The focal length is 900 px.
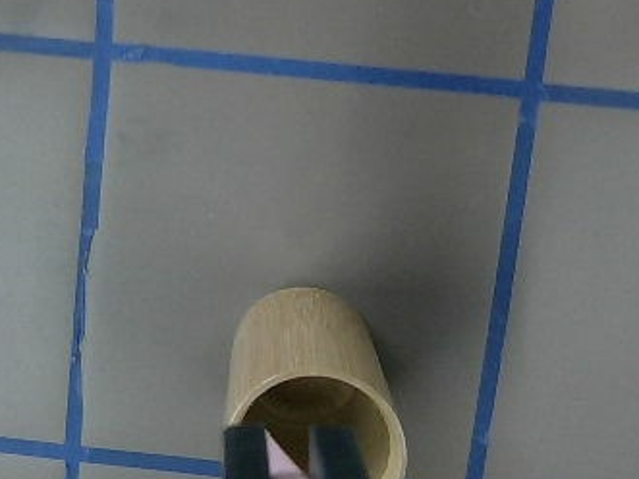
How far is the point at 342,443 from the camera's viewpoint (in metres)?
0.155

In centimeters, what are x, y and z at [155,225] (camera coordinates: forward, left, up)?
(50.6, 9.3, 0.8)

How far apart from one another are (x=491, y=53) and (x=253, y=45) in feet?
0.422

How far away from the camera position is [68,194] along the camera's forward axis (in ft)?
1.636

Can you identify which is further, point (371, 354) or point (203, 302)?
point (203, 302)

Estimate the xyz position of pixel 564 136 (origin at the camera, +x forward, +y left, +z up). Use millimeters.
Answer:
(505, -133, 57)

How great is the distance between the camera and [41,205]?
19.67 inches

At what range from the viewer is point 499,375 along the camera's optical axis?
53.6 cm

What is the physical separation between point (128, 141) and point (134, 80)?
0.115ft

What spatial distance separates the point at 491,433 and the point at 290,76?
0.237 m

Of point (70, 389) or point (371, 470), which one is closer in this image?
point (371, 470)

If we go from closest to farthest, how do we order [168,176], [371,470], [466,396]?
[371,470] < [168,176] < [466,396]

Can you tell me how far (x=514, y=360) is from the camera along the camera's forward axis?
1.754 ft

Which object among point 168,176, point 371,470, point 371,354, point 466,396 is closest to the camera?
point 371,470

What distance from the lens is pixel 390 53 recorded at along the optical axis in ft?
1.605

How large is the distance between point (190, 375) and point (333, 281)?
10.0 cm

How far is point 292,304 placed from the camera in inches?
19.16

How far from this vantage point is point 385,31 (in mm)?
486

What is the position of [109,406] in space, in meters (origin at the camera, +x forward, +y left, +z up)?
(0.530, 0.124, -0.098)

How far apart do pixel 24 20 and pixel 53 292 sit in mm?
157

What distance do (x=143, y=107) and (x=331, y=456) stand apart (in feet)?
1.215

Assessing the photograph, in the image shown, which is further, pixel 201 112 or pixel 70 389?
pixel 70 389

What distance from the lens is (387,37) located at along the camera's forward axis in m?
0.487
